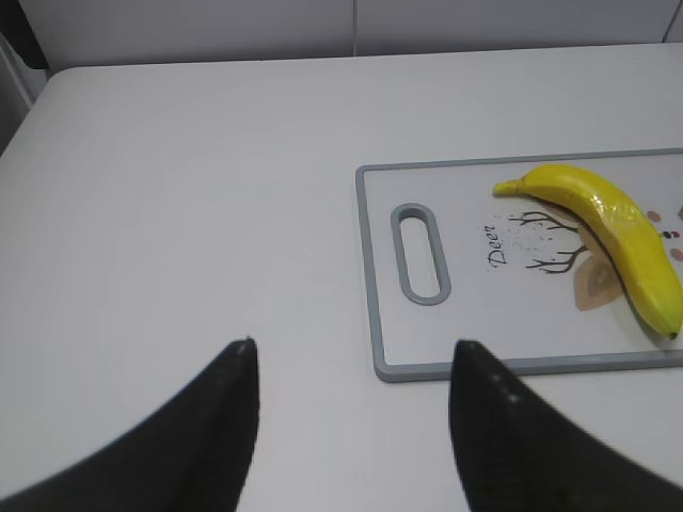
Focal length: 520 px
The surface at <34, 260> from the surface at <444, 121>, distance? Report lengths in millimeters. Just the number.
Answer:
421
Depth estimate for the surface at <34, 260>, please. Report lengths in millimeters. Just the number.
Answer:
457
What depth would a depth sensor at the camera report for the surface at <142, 21>? Report lengths in millimeters. Just the number.
Answer:
652
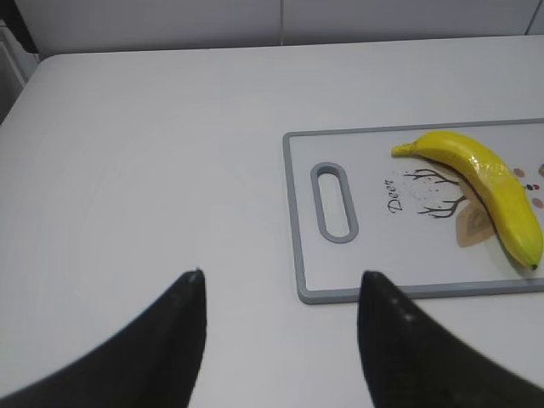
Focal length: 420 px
The surface at <407, 350> from the surface at <66, 85>, distance? Report lengths in millimeters. Just the number.
Answer:
656
Depth estimate for the surface at <66, 85>, please. Report lengths in millimeters. Just the number.
Answer:
617
What depth would a depth sensor at the camera report for the surface at <223, 221>? Report lengths in millimeters. Just the number.
Answer:
436
